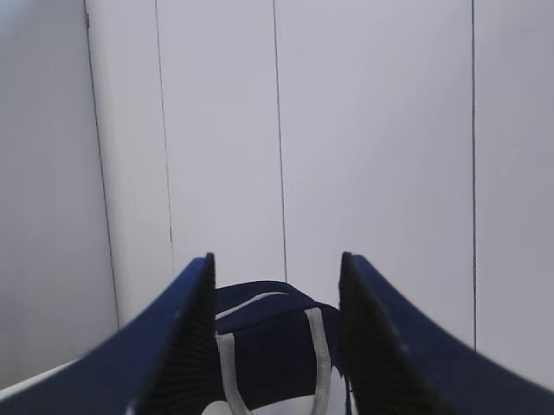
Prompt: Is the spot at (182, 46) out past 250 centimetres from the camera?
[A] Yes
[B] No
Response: B

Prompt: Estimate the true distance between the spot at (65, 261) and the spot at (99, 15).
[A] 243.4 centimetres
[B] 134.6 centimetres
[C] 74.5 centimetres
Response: C

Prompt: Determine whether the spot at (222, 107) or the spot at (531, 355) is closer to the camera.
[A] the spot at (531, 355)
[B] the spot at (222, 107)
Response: A

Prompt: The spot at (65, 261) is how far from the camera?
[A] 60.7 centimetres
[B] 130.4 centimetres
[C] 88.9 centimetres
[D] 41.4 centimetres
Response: B

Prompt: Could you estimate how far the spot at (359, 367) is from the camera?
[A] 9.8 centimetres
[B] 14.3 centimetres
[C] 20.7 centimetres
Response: A

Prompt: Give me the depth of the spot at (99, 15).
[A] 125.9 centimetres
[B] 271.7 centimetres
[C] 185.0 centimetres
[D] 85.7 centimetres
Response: A

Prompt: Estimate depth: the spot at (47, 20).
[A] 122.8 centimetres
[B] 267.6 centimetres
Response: A

